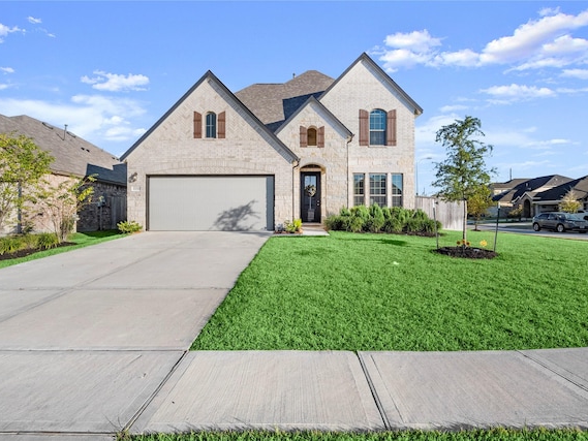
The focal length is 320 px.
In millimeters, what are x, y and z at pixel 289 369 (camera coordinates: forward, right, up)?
(3065, -38, -1413)

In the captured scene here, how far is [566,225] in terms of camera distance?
81.8 ft

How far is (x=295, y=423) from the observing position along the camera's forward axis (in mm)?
2323

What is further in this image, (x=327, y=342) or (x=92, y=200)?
(x=92, y=200)

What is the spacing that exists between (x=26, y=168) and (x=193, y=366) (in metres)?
11.3

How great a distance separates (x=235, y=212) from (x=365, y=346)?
41.9 ft

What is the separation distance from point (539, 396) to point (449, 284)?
11.5 ft

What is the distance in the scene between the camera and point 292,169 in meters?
15.6

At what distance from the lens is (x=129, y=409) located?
251 centimetres

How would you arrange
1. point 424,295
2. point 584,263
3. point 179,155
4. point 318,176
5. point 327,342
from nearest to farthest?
1. point 327,342
2. point 424,295
3. point 584,263
4. point 179,155
5. point 318,176

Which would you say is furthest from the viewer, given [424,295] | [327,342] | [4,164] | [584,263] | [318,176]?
[318,176]

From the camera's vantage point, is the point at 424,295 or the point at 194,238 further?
the point at 194,238

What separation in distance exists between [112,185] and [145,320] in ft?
65.8

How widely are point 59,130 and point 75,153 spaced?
4.33 metres

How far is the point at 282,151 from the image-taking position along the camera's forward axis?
51.1 ft

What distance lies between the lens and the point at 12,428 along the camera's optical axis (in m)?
2.36

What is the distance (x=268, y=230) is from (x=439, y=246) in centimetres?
764

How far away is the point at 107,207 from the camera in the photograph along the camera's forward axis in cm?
2058

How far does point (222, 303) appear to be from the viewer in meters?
5.01

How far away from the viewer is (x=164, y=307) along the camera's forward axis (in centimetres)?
492

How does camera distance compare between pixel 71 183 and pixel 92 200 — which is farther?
pixel 92 200

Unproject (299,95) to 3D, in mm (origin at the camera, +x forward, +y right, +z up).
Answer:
(21376, 353, 8294)

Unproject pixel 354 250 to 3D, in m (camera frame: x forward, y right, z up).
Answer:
(9.71, 1.84, -0.90)
